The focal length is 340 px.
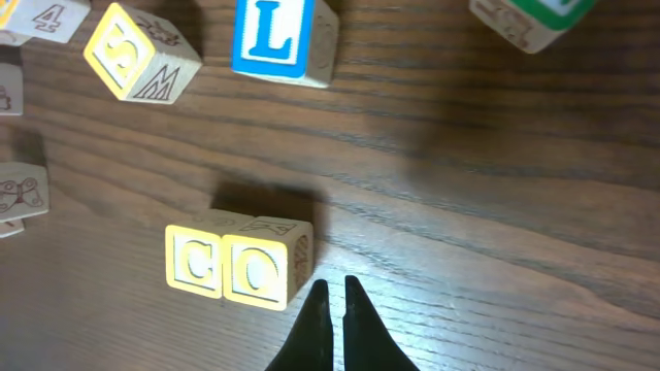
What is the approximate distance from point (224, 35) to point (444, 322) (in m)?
0.165

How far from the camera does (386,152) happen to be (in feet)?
0.467

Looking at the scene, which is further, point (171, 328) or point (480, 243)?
point (171, 328)

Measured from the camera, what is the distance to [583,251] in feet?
0.410

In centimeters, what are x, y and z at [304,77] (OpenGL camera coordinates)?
(-0.8, 3.8, -11.9)

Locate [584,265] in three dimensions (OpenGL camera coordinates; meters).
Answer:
(0.098, -0.031, -0.126)

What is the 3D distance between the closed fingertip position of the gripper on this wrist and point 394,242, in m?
0.061

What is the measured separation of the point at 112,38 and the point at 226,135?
61 mm

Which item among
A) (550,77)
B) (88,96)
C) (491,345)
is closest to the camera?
(550,77)

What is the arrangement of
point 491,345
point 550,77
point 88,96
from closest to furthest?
1. point 550,77
2. point 491,345
3. point 88,96

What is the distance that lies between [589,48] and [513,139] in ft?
0.125

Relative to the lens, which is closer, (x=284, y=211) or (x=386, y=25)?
(x=386, y=25)

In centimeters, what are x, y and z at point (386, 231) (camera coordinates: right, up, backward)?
(2.6, -2.1, -14.8)

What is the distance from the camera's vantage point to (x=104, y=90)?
185 mm

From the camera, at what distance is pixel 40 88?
0.201 meters

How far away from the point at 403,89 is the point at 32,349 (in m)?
0.316

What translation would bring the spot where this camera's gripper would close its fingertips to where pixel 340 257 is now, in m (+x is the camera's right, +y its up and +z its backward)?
(0.007, 0.001, -0.062)

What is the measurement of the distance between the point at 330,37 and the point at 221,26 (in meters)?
0.059

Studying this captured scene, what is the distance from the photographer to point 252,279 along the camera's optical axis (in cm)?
13.7

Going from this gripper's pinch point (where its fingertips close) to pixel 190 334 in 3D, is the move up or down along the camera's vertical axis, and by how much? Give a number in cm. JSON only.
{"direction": "down", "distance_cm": 5.3}

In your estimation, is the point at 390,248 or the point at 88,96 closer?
the point at 390,248

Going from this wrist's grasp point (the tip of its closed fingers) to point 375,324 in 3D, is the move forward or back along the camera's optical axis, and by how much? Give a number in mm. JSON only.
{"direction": "back", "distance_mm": 28}

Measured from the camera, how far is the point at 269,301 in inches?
5.36

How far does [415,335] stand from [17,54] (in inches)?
10.92

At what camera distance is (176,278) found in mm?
150

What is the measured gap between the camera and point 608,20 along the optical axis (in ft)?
0.368

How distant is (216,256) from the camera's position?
0.141 metres
